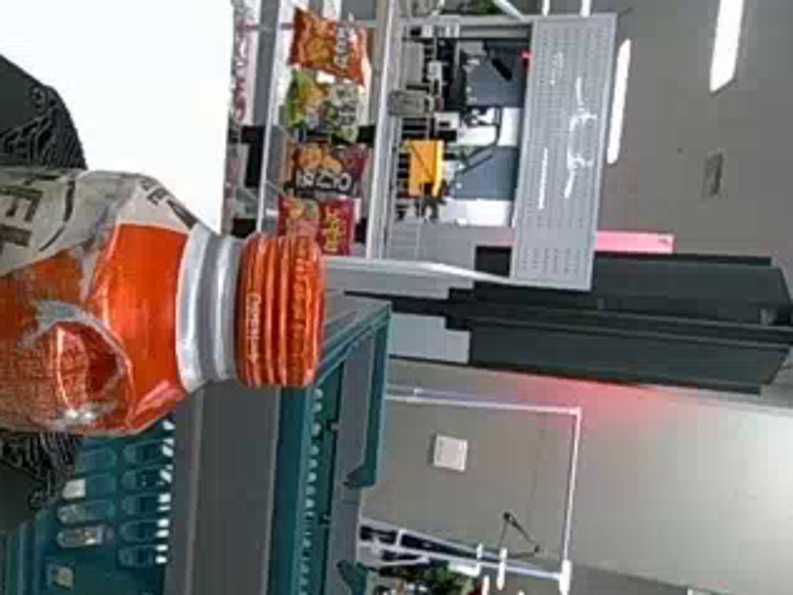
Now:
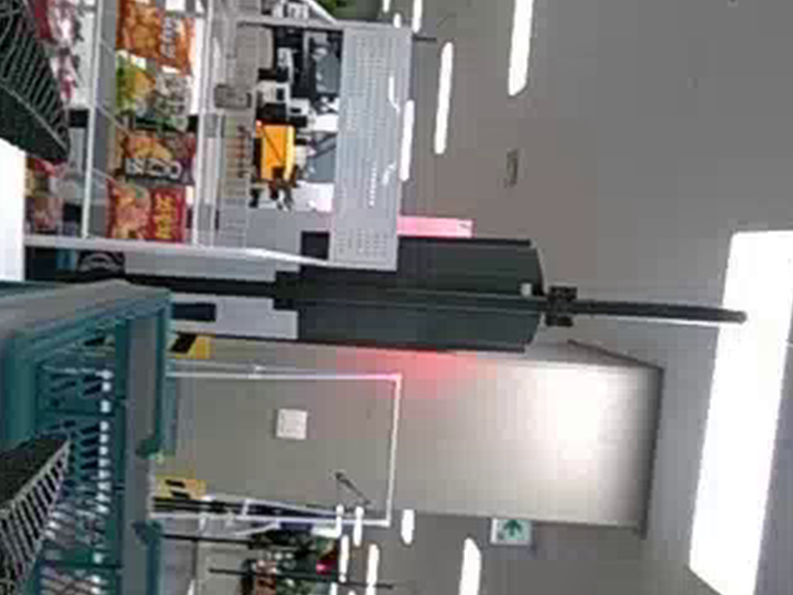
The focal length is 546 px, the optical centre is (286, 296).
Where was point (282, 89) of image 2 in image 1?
[430, 103]
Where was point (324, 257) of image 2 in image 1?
[505, 274]
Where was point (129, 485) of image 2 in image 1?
[336, 520]
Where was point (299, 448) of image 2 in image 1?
[460, 481]
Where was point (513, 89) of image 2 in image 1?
[715, 84]
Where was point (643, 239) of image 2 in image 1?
out of view
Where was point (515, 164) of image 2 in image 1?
[717, 171]
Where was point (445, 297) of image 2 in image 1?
[656, 322]
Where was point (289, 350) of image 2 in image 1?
[453, 373]
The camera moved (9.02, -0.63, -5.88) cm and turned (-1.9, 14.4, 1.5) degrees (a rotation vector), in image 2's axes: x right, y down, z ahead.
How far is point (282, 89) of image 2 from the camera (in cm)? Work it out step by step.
Match in image 1: (430, 103)
Lens distortion: small
Corrected for the turn = (430, 103) rotated by (1.9, -14.4, -1.5) degrees = (285, 87)
Disparity in x = 285 - 282 = 3 px, too small to triangulate
Depth by eye ~ 739.9 cm
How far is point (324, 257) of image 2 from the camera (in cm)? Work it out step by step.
Match in image 1: (505, 274)
Lens distortion: small
Corrected for the turn = (505, 274) rotated by (1.9, -14.4, -1.5) degrees = (357, 254)
Disparity in x = 357 - 324 = 33 px
Pixels from centre = 357 - 286 = 71 px
Depth = (focal length * move right - pixels from centre * move ahead) / disparity = (546 * 9.02 - 71 * (-5.88)) / 33 = (4924.92 - (-417.48)) / 33 = 5342.4 / 33 = 161.9 cm
